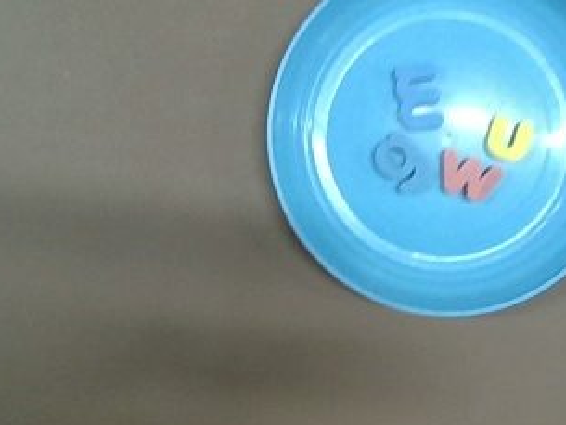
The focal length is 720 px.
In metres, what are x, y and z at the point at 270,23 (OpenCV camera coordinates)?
(-0.006, -0.106, 0.414)

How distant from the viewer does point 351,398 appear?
417mm

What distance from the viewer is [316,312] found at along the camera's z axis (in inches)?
16.46

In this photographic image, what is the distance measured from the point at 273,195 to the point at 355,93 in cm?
7.4

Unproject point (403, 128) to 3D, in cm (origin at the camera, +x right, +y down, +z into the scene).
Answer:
(6.8, -4.7, 40.0)

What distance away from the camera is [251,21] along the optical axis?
16.37 inches

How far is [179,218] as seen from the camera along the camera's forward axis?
428 mm

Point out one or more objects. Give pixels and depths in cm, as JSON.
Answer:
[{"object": "blue plate", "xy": [442, 8], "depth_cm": 39.2}]

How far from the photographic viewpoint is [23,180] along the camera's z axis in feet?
1.447

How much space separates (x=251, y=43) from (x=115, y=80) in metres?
0.080

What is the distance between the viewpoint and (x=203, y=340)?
0.429 m

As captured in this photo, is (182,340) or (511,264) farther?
(182,340)

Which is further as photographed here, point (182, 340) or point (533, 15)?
point (182, 340)

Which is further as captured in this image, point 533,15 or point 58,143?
point 58,143

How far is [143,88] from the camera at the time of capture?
0.427 meters

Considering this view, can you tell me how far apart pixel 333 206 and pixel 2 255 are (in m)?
0.195

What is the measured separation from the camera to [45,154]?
43.8 centimetres

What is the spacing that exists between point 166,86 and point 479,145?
0.592 feet
